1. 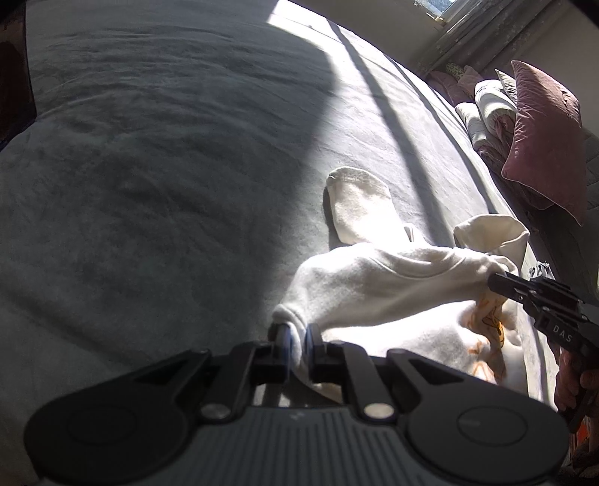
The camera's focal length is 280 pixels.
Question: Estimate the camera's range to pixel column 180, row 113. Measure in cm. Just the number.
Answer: 20

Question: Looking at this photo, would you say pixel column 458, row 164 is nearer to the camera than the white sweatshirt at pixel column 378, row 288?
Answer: no

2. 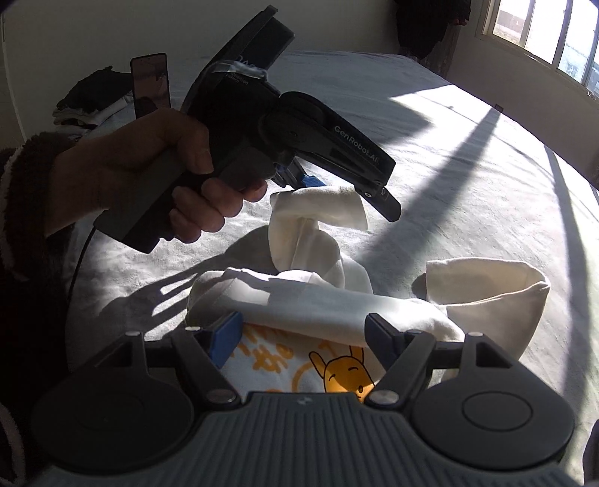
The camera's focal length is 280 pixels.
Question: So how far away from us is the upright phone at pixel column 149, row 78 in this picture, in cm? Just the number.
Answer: 40

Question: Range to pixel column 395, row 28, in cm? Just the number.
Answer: 172

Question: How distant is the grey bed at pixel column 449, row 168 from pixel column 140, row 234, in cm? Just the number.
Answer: 51

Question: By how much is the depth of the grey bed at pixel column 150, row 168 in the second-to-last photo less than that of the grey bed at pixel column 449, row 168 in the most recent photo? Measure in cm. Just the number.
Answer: 30

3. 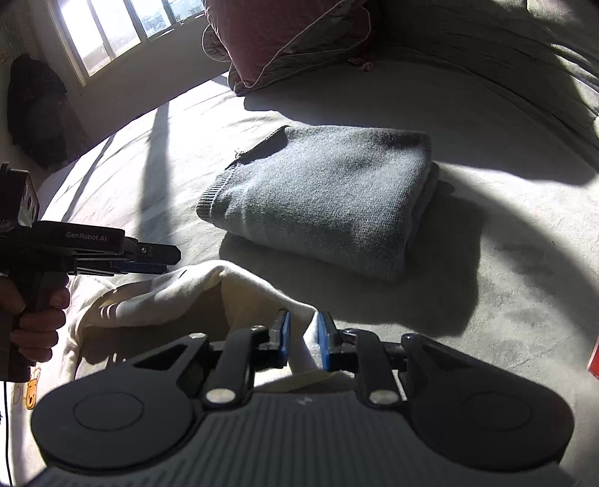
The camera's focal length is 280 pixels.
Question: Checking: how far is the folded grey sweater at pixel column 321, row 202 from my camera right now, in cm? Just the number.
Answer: 20

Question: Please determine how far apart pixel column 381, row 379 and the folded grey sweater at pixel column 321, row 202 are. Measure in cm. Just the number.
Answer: 16

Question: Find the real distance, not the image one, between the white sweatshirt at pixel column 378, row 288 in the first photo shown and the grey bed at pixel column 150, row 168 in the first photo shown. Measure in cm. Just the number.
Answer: 18

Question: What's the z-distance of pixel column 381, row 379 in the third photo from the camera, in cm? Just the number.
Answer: 6

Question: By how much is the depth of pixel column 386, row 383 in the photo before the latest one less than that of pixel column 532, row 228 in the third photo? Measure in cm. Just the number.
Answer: 11

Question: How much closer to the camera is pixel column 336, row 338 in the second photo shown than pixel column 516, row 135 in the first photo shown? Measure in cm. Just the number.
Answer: 53

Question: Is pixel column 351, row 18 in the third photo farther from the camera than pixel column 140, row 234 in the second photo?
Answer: yes

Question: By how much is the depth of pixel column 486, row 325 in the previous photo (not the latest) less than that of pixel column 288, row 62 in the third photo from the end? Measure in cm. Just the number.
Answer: 17

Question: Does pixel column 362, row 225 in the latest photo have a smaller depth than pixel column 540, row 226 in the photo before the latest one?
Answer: yes

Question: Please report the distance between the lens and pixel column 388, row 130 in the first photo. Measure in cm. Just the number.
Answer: 42

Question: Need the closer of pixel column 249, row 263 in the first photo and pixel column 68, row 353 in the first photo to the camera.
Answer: pixel column 68, row 353 in the first photo

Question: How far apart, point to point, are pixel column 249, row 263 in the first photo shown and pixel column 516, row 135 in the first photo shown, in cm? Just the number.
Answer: 106

